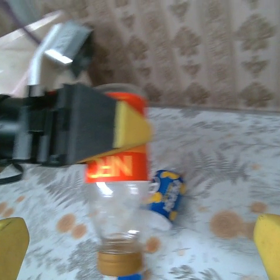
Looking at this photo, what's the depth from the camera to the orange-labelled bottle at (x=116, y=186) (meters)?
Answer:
0.183 meters or so.
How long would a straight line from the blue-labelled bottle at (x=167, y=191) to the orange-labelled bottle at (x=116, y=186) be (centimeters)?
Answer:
I'd say 18.0 centimeters.
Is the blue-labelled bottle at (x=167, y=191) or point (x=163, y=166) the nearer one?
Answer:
The blue-labelled bottle at (x=167, y=191).
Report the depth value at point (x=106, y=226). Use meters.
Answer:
Roughly 0.184 meters.
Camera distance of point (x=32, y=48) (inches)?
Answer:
I'd estimate 16.1 inches.
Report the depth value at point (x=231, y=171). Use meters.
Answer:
Point (x=231, y=171) sits about 0.404 meters away.
